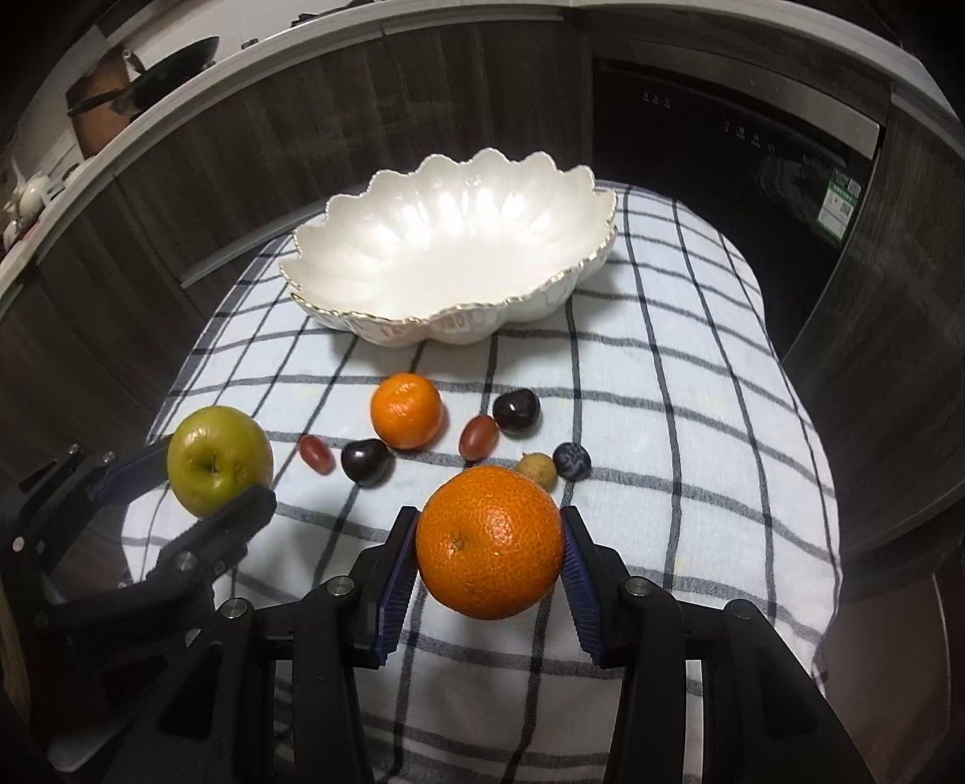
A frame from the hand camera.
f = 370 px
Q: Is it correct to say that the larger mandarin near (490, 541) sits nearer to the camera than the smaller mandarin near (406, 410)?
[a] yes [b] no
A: a
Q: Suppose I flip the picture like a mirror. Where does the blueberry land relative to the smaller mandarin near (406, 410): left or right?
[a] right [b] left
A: b
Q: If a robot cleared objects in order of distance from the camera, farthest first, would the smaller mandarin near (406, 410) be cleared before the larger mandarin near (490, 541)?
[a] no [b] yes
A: b
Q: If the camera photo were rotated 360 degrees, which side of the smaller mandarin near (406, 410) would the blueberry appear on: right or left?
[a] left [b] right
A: b
